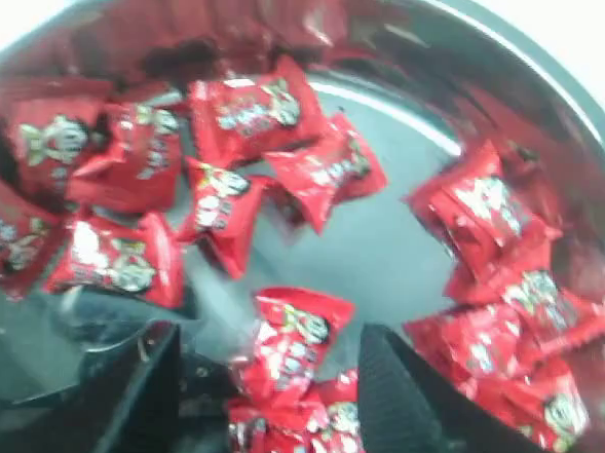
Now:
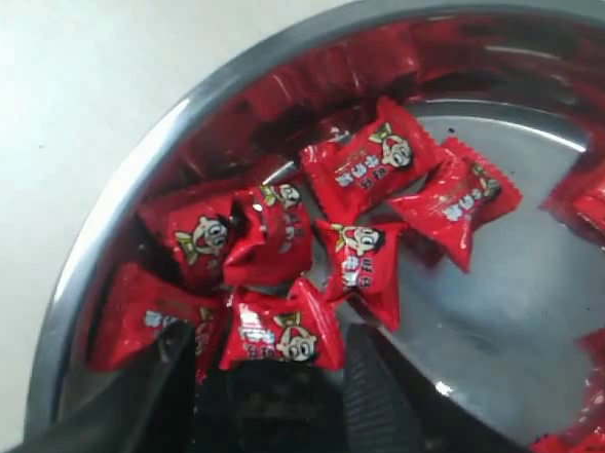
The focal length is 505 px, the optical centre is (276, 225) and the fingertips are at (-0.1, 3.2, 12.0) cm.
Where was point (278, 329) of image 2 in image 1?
[114, 254]
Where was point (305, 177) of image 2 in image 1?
[188, 111]
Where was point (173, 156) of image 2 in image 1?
[47, 40]
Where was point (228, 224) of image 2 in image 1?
[89, 134]
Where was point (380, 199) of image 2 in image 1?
[258, 154]
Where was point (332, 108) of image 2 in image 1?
[233, 52]
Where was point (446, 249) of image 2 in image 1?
[306, 210]
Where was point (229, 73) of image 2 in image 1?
out of view
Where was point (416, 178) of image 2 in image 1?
[297, 141]
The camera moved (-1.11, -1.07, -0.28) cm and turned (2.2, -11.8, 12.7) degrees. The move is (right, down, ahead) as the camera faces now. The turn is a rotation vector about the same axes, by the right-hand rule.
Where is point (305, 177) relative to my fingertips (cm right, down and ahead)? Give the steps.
Match in image 1: (188, 111)
Lens distortion: small
Corrected for the turn = (188, 111) rotated by (-2.2, 11.8, -12.7) degrees = (272, 143)
Shift in y = 143 - 177 = -34 px
Pixels from centre = 143 - 225 = -82 px
Depth = (focal length * move down - pixels from centre * move ahead) / shift = (505 * (-1.07) - (-82) * (-0.28)) / (-34) = (-540.35 - 22.96) / (-34) = -563.31 / (-34) = 16.6 cm
Right of the camera = (x - centre x) * depth / focal length = (305 - 276) * 16.6 / 505 = 1.0 cm
Down from the camera = (y - centre y) * depth / focal length = (177 - 225) * 16.6 / 505 = -1.6 cm
From the fingertips = (right, down, depth) - fingertips = (1.0, -1.6, 16.6) - (-0.1, 3.2, 12.0) = (1.1, -4.8, 4.6) cm
Between the fingers? no
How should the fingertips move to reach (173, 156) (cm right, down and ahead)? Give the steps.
Match in image 1: (47, 40)
Lens distortion: small
Corrected for the turn = (47, 40) rotated by (-2.2, 11.8, -12.7) degrees = (135, 113)
Shift in y = 113 - 156 = -43 px
Pixels from centre = 113 - 225 = -112 px
Depth = (focal length * move down - pixels from centre * move ahead) / shift = (505 * (-1.07) - (-112) * (-0.28)) / (-43) = (-540.35 - 31.36) / (-43) = -571.71 / (-43) = 13.3 cm
Right of the camera = (x - centre x) * depth / focal length = (173 - 276) * 13.3 / 505 = -2.7 cm
Down from the camera = (y - centre y) * depth / focal length = (156 - 225) * 13.3 / 505 = -1.8 cm
From the fingertips = (right, down, depth) - fingertips = (-2.7, -1.8, 13.3) - (-0.1, 3.2, 12.0) = (-2.6, -5.0, 1.3) cm
Between the fingers? no
